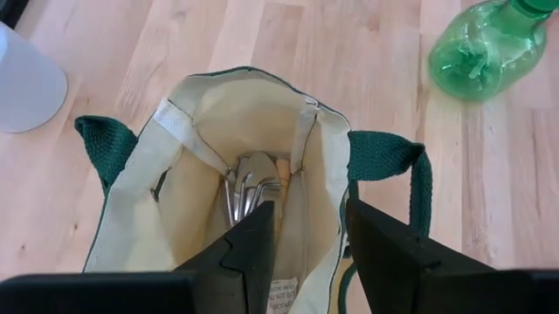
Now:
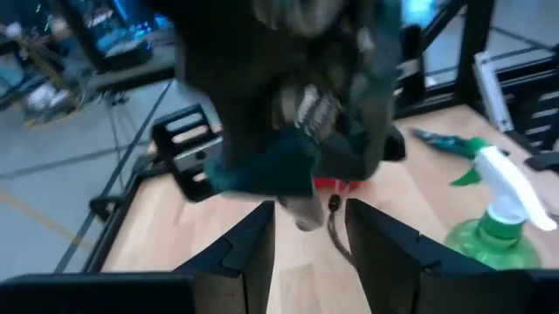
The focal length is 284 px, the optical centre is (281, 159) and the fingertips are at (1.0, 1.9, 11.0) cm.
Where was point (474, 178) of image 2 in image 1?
out of view
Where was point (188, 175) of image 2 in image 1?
out of view
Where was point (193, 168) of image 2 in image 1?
out of view
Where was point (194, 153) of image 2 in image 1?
out of view
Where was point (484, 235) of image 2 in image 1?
[510, 8]
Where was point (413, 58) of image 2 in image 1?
out of view
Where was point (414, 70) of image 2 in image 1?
out of view
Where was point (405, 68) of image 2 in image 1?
out of view
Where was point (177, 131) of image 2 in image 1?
out of view
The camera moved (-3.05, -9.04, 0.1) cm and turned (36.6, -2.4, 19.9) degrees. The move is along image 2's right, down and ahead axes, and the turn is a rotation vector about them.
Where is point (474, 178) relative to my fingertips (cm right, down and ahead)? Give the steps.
Same point in image 1: out of view, so can't triangulate
Estimated depth ≈ 28.0 cm
Right of the camera ≈ 19.3 cm
Down from the camera ≈ 1.8 cm
Offset = (right, down, depth) - fingertips = (19.3, 1.8, 28.0) - (1.0, 1.9, 11.0) = (18.3, -0.1, 17.0) cm
Would closing now pinch that exact spot? no
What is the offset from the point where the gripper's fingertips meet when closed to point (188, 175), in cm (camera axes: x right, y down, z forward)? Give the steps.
Same point in image 1: out of view, so can't triangulate
Estimated depth ≈ 18.0 cm
Right of the camera = (x - centre x) * depth / focal length = (188 - 281) * 18.0 / 284 = -5.9 cm
Down from the camera = (y - centre y) * depth / focal length = (175 - 159) * 18.0 / 284 = 1.0 cm
Offset = (right, down, depth) - fingertips = (-5.9, 1.0, 18.0) - (1.0, 1.9, 11.0) = (-6.9, -0.9, 7.0) cm
Would closing now pinch that exact spot? no
